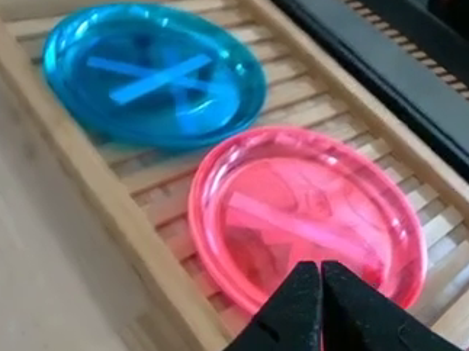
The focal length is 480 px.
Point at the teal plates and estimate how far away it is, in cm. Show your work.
Location: (154, 71)
Edges: (42, 58), (265, 95)
Span in the image = sqrt((265 - 42)**2 + (95 - 58)**2) = 226 px
Real span ~ 15.9 cm
Distance from the camera = focal length * real span / span in the image = 480 * 15.9 / 226 = 33.8 cm
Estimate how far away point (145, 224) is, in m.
0.259
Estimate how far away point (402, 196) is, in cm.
33.9
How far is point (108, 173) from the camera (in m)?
0.273
